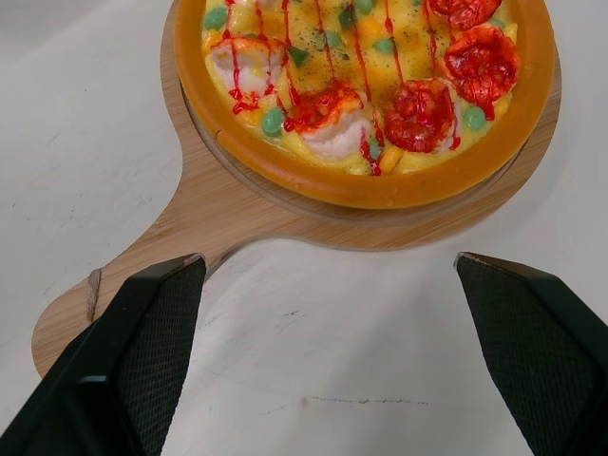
* **the point at [224, 434] depth from viewpoint:** 0.14 metres
* **the point at [237, 109] camera distance:** 0.15 metres
* **depth reading for the point at [473, 77]:** 0.15 metres
* **the point at [196, 128] camera depth:** 0.16 metres
